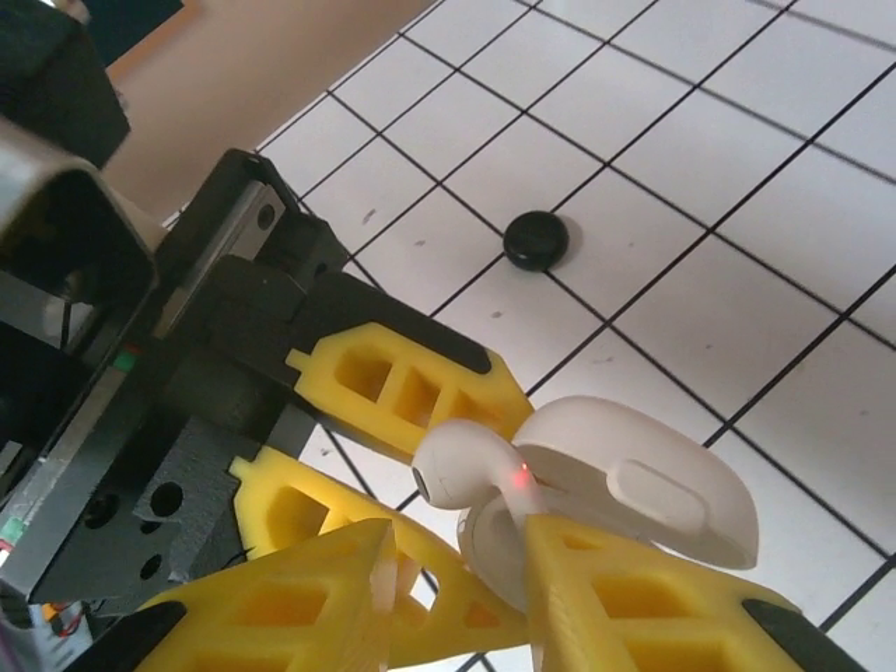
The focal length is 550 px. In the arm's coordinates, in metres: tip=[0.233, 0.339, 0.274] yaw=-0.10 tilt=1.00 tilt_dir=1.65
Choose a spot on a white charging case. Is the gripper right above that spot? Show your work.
White charging case: pixel (636, 489)
Spot straight below the gripper: (469, 551)
Offset right in the image ≈ 0.030 m
Offset up in the image ≈ 0.006 m
Image right, in the arm's axes = (cos(yaw), sin(yaw)) = (cos(-0.10), sin(-0.10)) = (0.995, -0.100)
Image up, in the arm's axes = (-sin(yaw), cos(yaw)) = (0.100, 0.995)
Move = offset right * image right + offset up * image up = 0.030 * (0.995, -0.100) + 0.006 * (0.100, 0.995) = (0.030, 0.003) m
New position = tip + move = (0.233, 0.339) + (0.030, 0.003) = (0.263, 0.342) m
Length of the move = sqrt(0.030^2 + 0.003^2) = 0.030 m
Lined up (within 0.02 m)? 0.030 >= 0.02, so no
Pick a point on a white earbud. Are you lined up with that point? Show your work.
White earbud: pixel (459, 469)
Spot straight below the gripper: (469, 551)
Offset right in the image ≈ 0.001 m
Offset up in the image ≈ 0.012 m
Image right, in the arm's axes = (cos(yaw), sin(yaw)) = (cos(-0.10), sin(-0.10)) = (0.995, -0.100)
Image up, in the arm's axes = (-sin(yaw), cos(yaw)) = (0.100, 0.995)
Move = offset right * image right + offset up * image up = 0.001 * (0.995, -0.100) + 0.012 * (0.100, 0.995) = (0.002, 0.012) m
New position = tip + move = (0.233, 0.339) + (0.002, 0.012) = (0.235, 0.351) m
Length of the move = sqrt(0.002^2 + 0.012^2) = 0.012 m
Lined up (within 0.02 m)? 0.012 < 0.02, so yes
